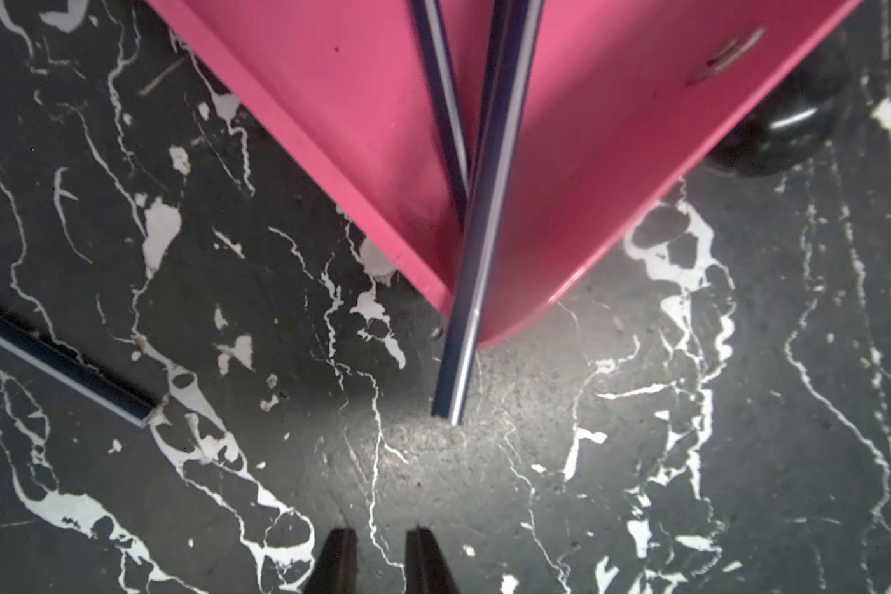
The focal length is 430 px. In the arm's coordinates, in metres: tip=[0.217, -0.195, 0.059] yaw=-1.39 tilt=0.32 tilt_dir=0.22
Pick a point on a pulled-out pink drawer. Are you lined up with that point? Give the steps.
Pulled-out pink drawer: at (293, 13)
Spot straight below the gripper: (386, 448)
Offset right in the picture ≈ -0.022 m
Offset up in the picture ≈ 0.117 m
Picture right, in the arm's axes = (cos(yaw), sin(yaw)) = (cos(-1.39), sin(-1.39)) = (0.180, -0.984)
Picture up, in the arm's axes = (-sin(yaw), cos(yaw)) = (0.984, 0.180)
Move = offset right × picture right + offset up × picture up = -0.022 × (0.180, -0.984) + 0.117 × (0.984, 0.180) = (0.111, 0.043) m
Target = tip + move = (0.217, -0.195) + (0.111, 0.043) = (0.328, -0.152) m
Distance to move = √(0.111² + 0.043²) = 0.119 m
Lined up (within 0.02 m)? 0.119 ≥ 0.02, so no
